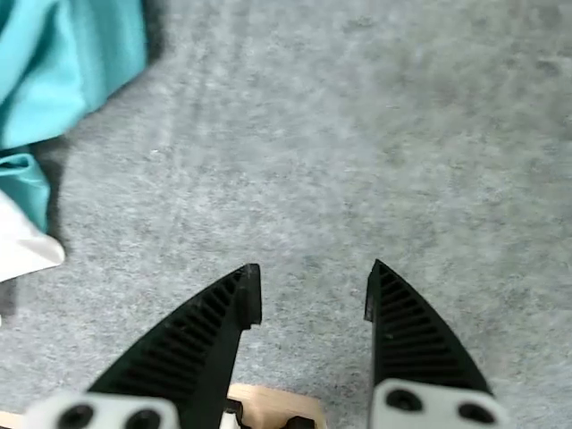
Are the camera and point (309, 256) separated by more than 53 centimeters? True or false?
false
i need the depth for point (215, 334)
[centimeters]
10.2 centimeters
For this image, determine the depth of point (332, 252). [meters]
0.217 meters
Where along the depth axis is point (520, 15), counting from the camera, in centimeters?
16.1 centimeters
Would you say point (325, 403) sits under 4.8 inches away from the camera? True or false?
false
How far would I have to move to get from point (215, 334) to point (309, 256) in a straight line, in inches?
4.8 inches
